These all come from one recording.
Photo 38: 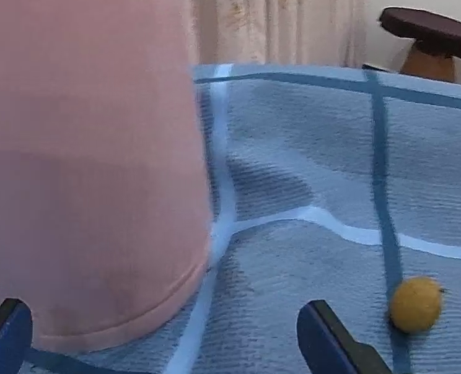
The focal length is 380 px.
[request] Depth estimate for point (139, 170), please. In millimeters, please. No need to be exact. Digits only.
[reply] 125
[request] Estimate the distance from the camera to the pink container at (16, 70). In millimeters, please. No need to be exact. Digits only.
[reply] 85
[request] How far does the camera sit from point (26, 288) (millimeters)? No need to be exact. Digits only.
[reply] 126
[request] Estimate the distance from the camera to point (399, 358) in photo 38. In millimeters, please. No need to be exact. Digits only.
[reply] 149
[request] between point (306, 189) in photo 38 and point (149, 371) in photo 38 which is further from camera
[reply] point (306, 189) in photo 38
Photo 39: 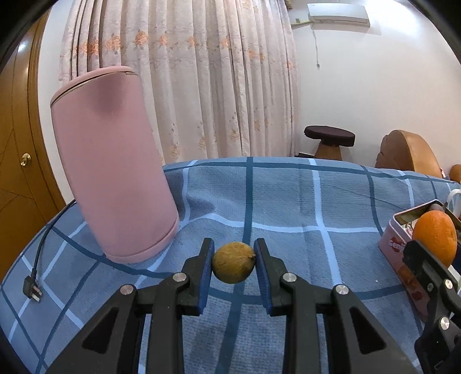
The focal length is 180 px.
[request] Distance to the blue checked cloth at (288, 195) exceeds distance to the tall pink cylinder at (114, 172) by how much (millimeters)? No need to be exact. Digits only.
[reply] 105
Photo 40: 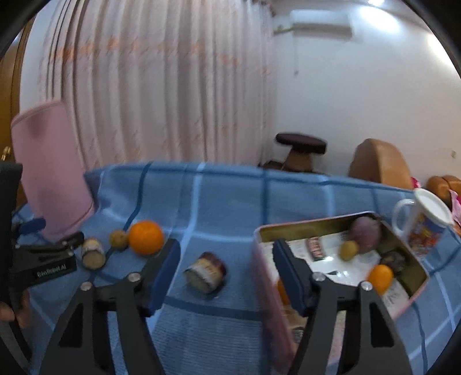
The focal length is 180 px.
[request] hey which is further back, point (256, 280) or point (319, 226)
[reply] point (319, 226)
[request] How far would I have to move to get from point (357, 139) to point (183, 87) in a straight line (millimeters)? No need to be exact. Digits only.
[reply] 2110
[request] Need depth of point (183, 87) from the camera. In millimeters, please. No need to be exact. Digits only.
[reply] 1089
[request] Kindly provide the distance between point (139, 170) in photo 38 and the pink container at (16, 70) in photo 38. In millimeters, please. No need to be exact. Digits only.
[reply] 53
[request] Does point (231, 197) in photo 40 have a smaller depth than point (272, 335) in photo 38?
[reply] no
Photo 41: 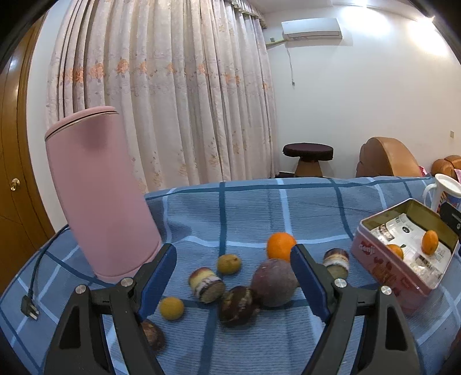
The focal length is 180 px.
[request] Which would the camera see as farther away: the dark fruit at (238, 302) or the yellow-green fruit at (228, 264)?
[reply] yellow-green fruit
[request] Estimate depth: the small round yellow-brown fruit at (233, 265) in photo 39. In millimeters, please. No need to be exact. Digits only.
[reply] 97
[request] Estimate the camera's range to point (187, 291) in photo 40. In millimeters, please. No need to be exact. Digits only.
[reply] 162
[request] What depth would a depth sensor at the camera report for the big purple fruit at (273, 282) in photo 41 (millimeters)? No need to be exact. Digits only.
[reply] 145
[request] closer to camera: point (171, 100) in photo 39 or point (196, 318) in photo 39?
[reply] point (196, 318) in photo 39
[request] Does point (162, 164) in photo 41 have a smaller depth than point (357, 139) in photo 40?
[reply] yes
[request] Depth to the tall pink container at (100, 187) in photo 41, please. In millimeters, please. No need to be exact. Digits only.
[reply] 163
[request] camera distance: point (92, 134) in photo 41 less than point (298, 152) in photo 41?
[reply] yes
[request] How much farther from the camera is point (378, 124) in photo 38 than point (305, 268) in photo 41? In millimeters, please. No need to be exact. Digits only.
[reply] 142
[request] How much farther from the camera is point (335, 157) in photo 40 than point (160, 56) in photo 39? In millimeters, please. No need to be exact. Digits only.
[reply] 1327
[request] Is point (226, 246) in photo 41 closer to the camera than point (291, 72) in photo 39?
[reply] yes
